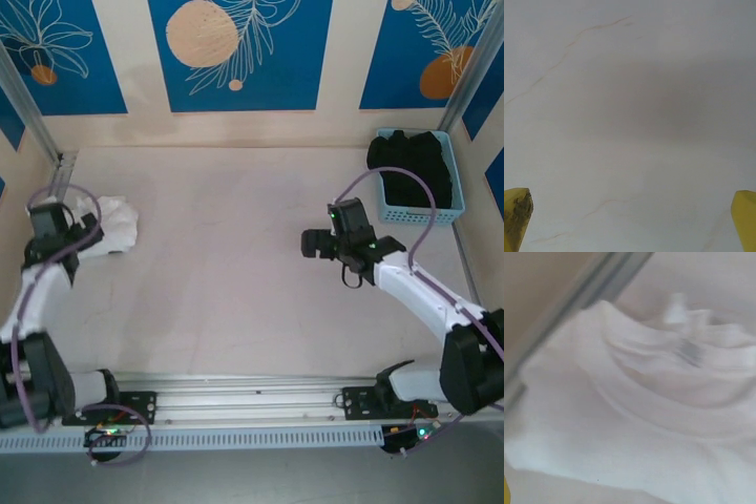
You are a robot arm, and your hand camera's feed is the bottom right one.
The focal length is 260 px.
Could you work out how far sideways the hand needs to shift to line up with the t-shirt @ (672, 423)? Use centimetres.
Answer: right by 2.7 centimetres
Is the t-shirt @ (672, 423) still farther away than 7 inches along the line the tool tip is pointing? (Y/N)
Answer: N
